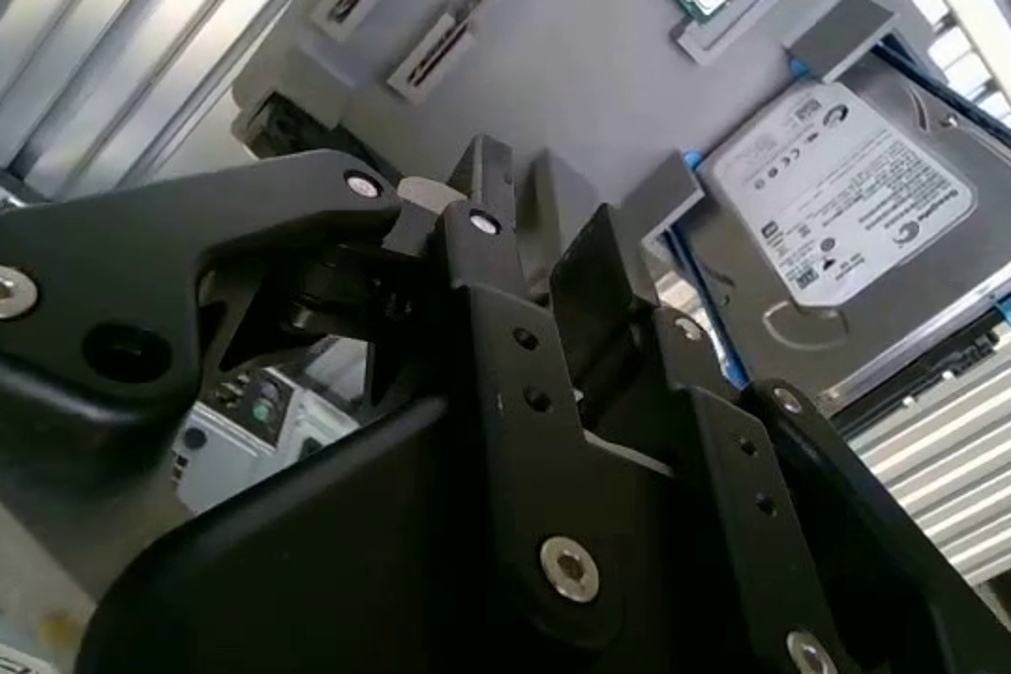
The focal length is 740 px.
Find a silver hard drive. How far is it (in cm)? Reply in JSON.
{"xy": [867, 224], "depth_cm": 23.1}
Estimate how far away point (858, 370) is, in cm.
20.5
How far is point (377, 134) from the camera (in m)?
0.315
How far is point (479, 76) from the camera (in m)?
0.304
